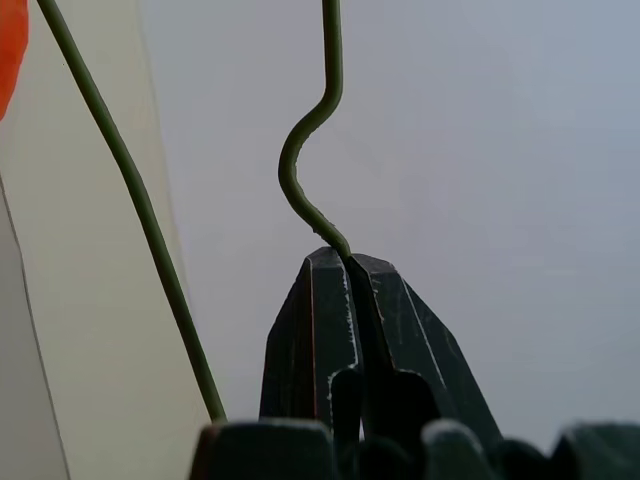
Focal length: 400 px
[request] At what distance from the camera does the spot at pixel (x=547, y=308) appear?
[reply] 0.530 m.
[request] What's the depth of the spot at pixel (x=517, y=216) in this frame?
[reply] 0.521 m.
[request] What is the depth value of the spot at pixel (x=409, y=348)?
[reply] 0.063 m.
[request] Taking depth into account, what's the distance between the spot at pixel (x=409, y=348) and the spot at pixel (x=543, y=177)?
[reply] 0.547 m.
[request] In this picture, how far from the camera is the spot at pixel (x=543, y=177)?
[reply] 0.518 m.
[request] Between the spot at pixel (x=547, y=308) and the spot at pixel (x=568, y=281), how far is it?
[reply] 0.046 m.
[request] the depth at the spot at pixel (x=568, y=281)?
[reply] 0.528 m.
